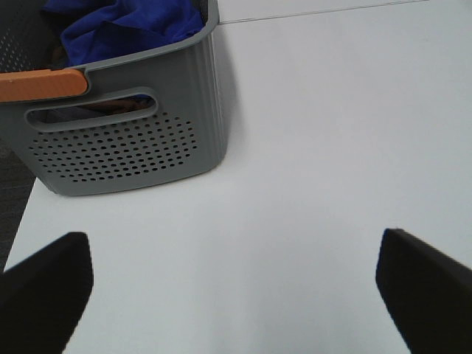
how much further forward from the jaw tips to the grey perforated basket at [171, 140]
Answer: Approximately 27.6cm.
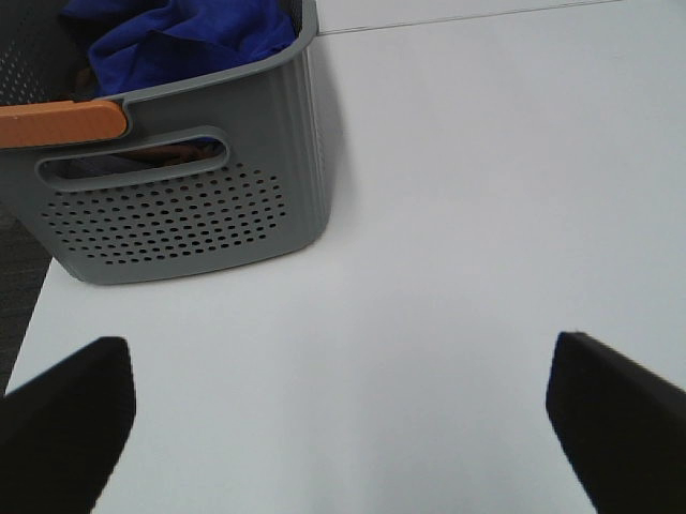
how much further forward from the jaw tips to the grey perforated basket at [249, 203]
Answer: Approximately 27.9cm.
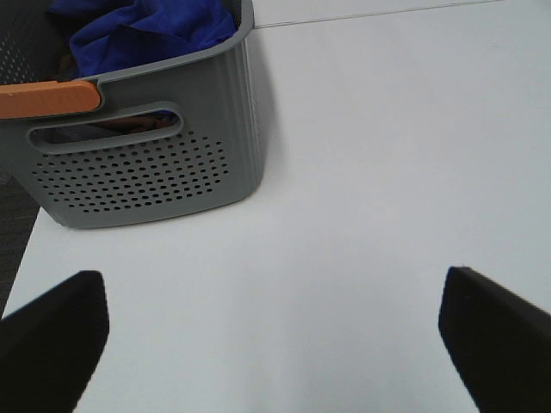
how much further forward from the jaw tips to the grey perforated basket at [194, 165]
Answer: Approximately 27.6cm.
